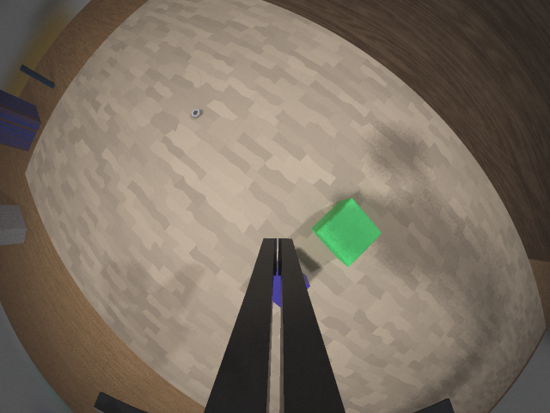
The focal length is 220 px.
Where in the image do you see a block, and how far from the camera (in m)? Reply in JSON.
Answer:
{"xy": [346, 231], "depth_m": 0.174}

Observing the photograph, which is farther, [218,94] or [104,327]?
[104,327]

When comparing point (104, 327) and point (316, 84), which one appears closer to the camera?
point (316, 84)

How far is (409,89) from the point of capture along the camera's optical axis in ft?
0.715

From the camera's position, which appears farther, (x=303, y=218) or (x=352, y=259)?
(x=303, y=218)

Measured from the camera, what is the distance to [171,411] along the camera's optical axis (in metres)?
1.120

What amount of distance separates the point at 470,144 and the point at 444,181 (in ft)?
1.245

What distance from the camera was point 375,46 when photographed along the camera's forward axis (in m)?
0.393

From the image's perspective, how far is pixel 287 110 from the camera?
0.727 ft

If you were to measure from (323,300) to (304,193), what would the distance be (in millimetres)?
116

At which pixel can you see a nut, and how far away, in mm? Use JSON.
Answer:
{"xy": [194, 112], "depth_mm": 222}

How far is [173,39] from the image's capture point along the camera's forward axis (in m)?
0.232

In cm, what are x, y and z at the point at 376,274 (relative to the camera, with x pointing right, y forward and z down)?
(11.2, 21.2, 7.5)

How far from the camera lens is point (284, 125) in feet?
0.725

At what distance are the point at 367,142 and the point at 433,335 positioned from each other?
0.903ft

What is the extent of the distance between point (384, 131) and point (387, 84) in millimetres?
69

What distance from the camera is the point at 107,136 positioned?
229 millimetres

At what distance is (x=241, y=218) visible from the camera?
21.9cm

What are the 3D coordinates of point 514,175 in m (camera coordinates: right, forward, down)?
(0.620, 0.309, -0.081)
